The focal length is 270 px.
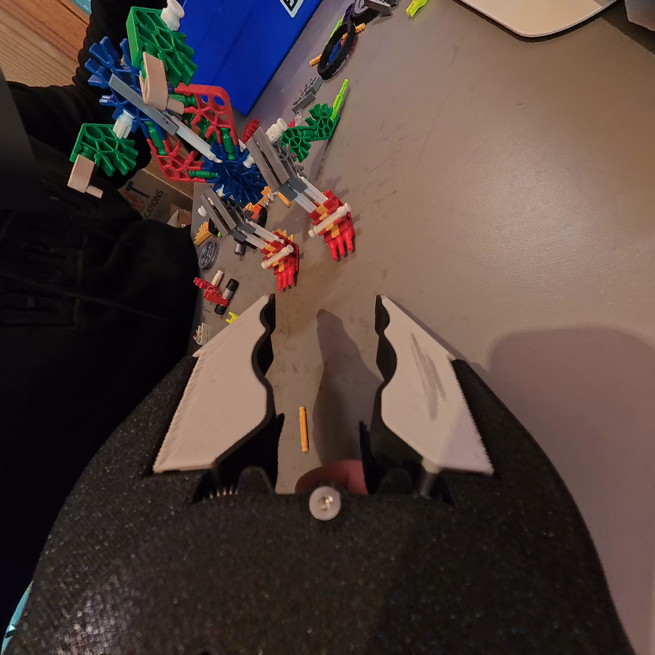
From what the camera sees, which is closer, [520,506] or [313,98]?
[520,506]

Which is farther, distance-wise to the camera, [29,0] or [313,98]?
[29,0]

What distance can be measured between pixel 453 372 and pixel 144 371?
30.1 cm

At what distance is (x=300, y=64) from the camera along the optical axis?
0.309 metres

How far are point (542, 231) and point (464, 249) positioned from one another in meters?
0.030

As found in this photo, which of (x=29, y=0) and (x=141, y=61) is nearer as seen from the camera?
(x=141, y=61)

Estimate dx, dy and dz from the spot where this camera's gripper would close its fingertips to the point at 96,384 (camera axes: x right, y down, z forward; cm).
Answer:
(-20.7, 6.6, 9.3)

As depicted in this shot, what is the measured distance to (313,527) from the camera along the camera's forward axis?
0.158 ft

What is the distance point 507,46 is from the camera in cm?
14.5

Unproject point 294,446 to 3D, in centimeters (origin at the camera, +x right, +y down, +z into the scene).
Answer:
(-2.1, 7.5, 17.4)

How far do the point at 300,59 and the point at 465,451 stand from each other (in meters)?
0.420

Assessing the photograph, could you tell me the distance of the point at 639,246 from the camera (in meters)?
0.094

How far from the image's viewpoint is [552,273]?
0.355 feet

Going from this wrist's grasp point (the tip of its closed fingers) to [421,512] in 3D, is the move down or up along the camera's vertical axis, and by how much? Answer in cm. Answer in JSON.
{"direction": "down", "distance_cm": 4.9}

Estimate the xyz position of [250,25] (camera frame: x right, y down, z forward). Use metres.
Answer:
(-0.085, -0.337, 0.306)

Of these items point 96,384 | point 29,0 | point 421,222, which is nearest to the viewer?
point 421,222

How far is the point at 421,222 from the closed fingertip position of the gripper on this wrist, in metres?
0.068

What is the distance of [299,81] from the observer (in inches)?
11.75

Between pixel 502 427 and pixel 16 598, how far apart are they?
1.239ft

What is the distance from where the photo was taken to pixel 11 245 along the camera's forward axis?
8.83 inches

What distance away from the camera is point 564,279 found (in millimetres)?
105

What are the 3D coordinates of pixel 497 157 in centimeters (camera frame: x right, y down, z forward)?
(8.3, -8.3, 13.4)

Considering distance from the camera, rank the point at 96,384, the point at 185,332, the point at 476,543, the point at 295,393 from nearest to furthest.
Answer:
the point at 476,543 < the point at 295,393 < the point at 96,384 < the point at 185,332

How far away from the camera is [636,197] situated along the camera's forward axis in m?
0.097

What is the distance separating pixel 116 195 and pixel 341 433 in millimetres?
392

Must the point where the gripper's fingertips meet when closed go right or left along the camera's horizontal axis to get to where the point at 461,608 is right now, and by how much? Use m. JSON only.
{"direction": "right", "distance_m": 0.019}

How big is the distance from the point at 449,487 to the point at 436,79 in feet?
0.733
